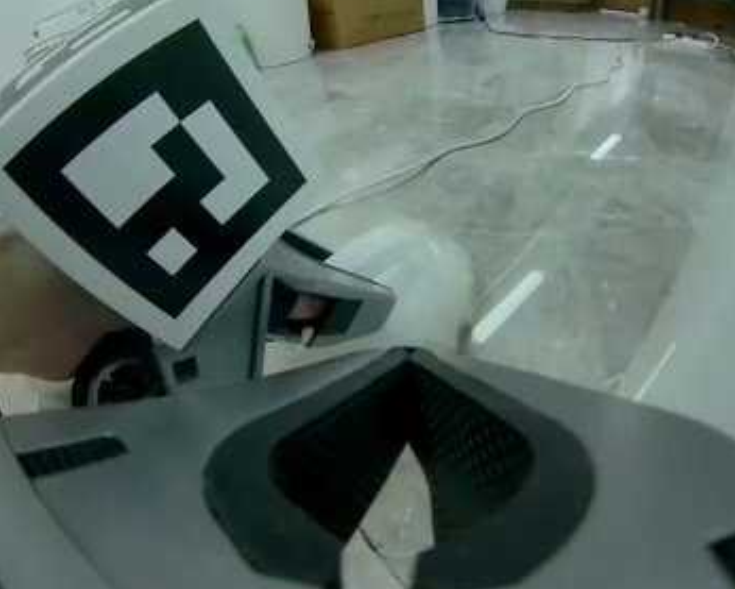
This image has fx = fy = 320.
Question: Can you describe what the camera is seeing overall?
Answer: A grey gripper with dark textured pads fills the bottom of the view, with a black-and-white square marker on a white panel at upper left. Behind it is a shiny, light grey floor with a pale cable running across it. A brown box-like object and some other items sit along the far edge.

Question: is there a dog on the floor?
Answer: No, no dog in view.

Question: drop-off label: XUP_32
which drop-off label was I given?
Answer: XUP_32

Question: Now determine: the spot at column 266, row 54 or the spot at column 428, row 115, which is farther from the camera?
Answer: Checking the spot at column 266, row 54 against the spot at column 428, row 115, the farther from the camera turns out to be the spot at column 266, row 54.

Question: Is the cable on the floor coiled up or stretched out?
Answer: Stretched out, with some bends.

